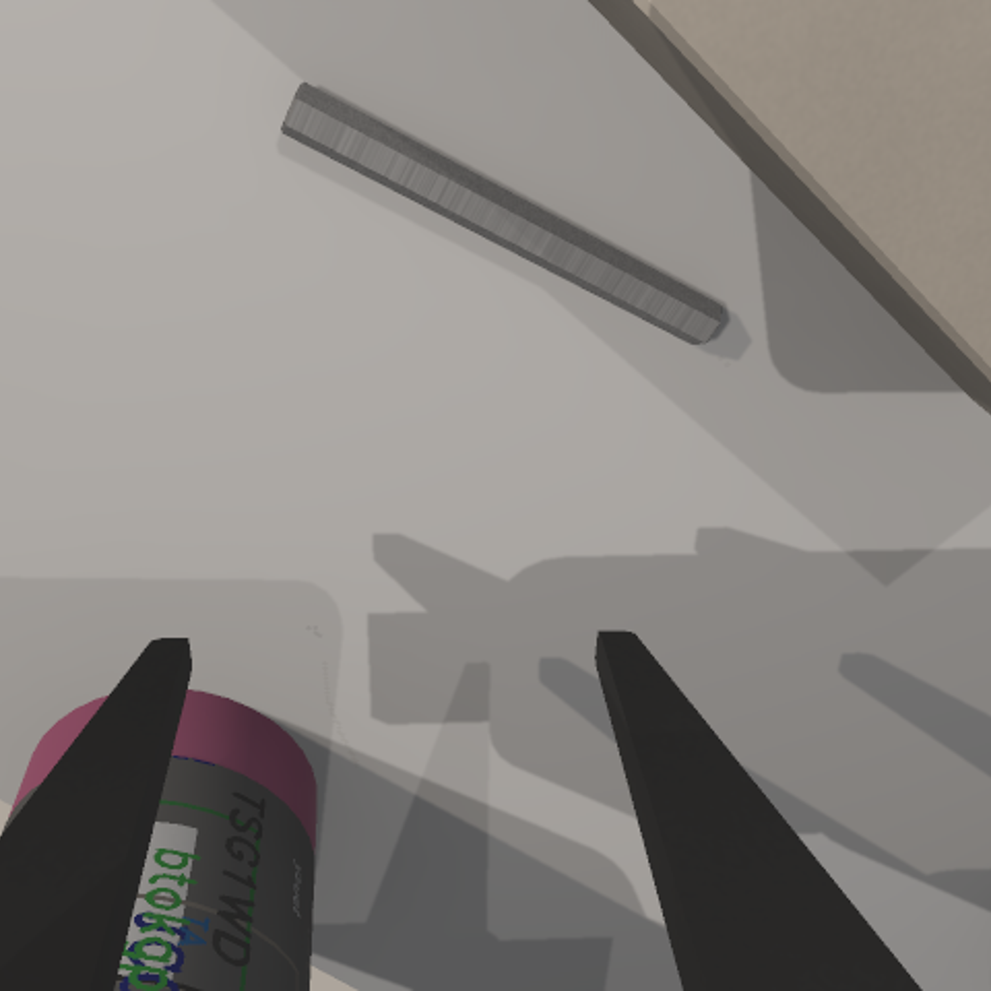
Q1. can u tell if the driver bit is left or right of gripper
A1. right

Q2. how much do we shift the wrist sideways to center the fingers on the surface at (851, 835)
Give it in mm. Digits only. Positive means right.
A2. 86

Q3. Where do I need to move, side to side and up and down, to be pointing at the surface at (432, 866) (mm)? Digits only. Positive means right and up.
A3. (6, -86)

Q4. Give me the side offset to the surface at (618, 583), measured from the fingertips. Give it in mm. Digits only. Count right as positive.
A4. 35

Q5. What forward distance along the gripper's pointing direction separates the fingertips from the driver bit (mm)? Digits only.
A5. 36

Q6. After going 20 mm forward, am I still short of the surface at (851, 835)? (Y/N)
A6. Y

